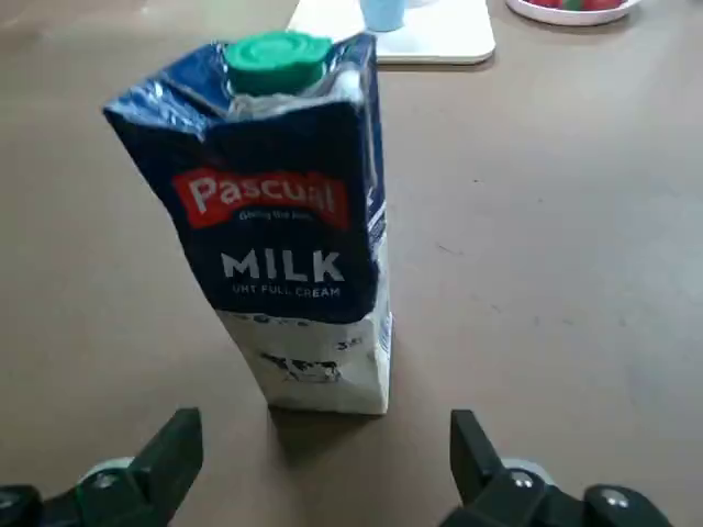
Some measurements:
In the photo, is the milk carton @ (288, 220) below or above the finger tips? Above.
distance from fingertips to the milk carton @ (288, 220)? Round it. About 3 inches.
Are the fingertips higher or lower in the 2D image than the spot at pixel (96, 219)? Lower.
